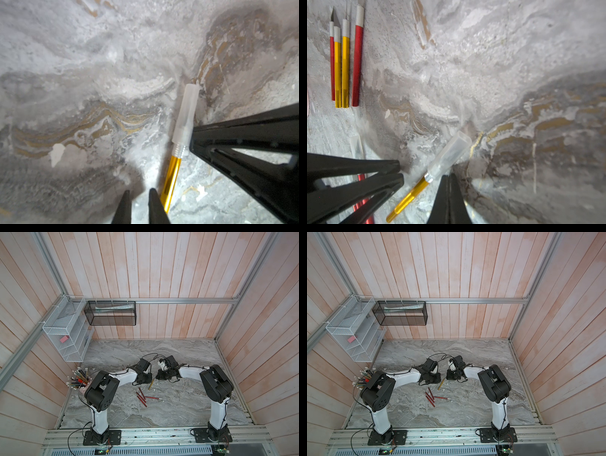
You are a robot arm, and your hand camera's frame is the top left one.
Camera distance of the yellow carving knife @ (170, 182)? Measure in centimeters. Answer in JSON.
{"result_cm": 10}
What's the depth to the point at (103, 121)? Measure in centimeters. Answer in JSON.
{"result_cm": 8}
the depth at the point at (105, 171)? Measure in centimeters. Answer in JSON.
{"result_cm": 9}
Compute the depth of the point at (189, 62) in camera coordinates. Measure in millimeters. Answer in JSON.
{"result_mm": 108}
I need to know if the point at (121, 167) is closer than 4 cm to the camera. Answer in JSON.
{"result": false}
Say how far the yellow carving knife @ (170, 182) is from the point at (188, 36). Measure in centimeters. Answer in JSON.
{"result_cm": 10}
